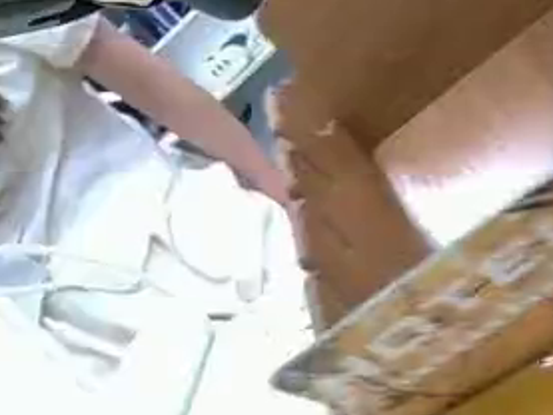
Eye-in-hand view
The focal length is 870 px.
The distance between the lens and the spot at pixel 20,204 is 37.4 inches.
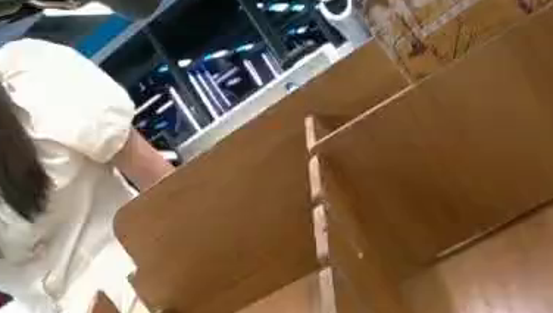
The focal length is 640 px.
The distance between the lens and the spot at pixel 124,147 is 37.0 inches.
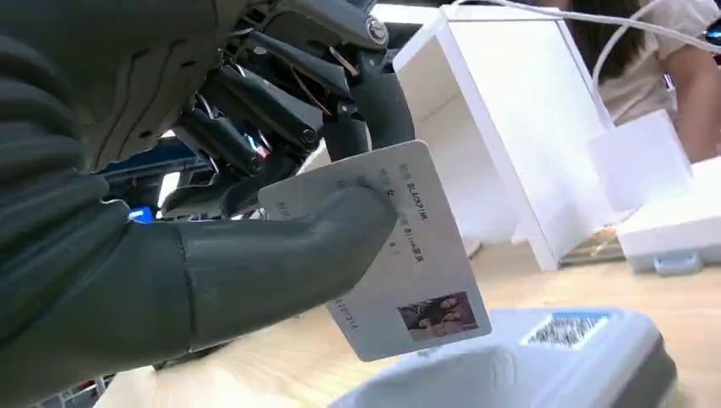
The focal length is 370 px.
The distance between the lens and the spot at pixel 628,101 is 29.7 inches.
